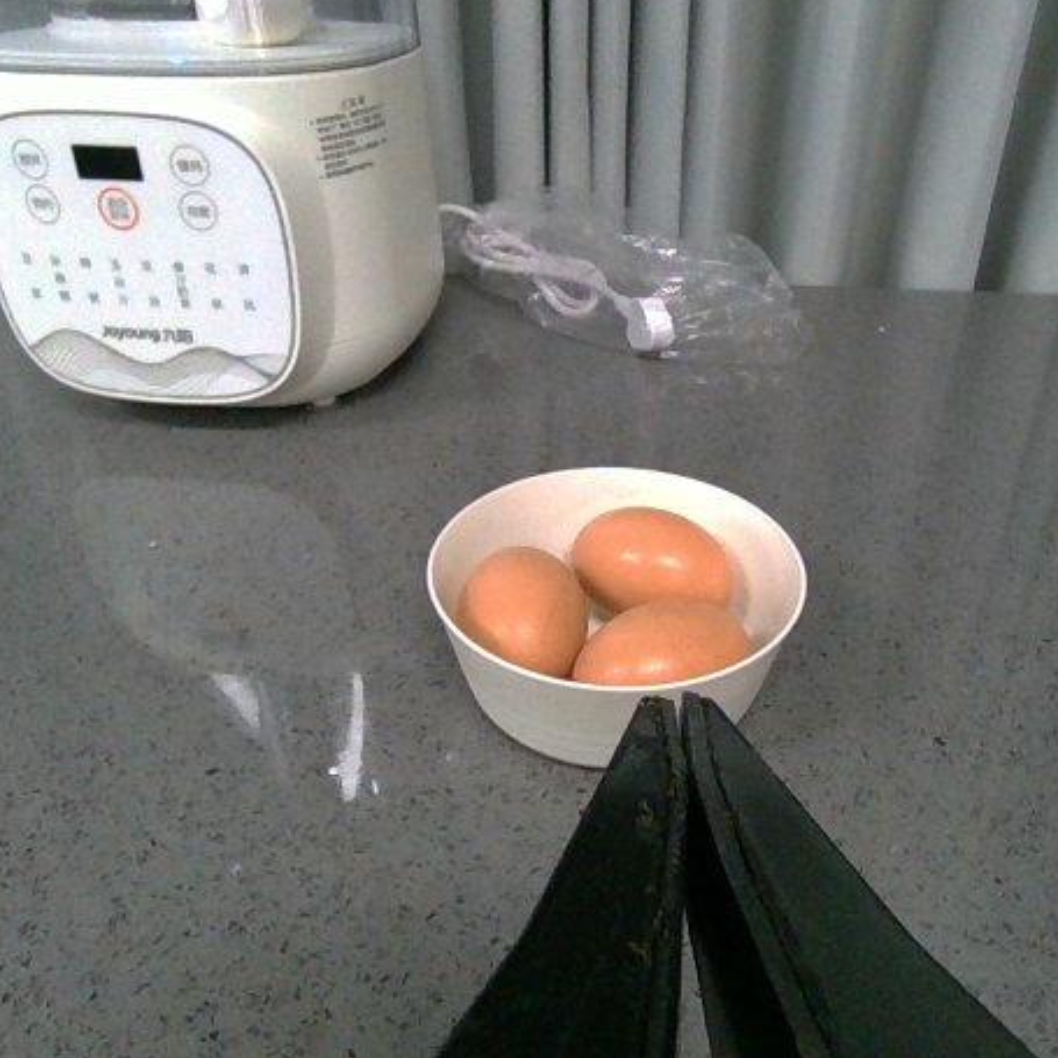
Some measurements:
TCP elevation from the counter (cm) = 14.3
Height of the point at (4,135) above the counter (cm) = 14.2
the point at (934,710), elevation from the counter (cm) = 0.0
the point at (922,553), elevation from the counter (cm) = 0.0
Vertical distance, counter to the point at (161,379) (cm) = 3.4
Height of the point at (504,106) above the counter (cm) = 11.8
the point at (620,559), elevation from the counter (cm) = 3.5
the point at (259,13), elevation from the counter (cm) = 18.8
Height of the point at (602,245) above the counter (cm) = 5.1
